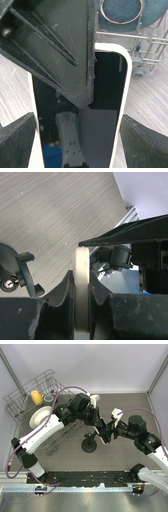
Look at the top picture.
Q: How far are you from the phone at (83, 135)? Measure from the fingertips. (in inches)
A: 0.7
